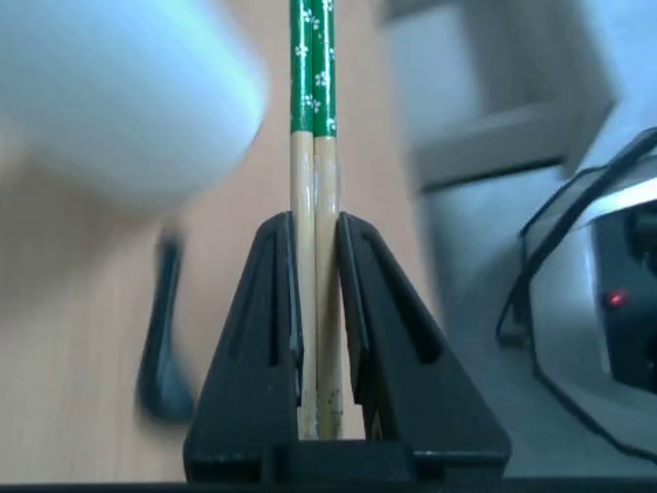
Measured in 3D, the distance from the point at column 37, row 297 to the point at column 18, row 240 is 60 mm.
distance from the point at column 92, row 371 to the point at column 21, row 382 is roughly 66 mm
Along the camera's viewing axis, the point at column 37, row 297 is 299 mm out.
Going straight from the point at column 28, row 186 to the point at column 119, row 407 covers 208 mm.
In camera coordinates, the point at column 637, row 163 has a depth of 906 mm.
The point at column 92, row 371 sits 264 mm from the camera.
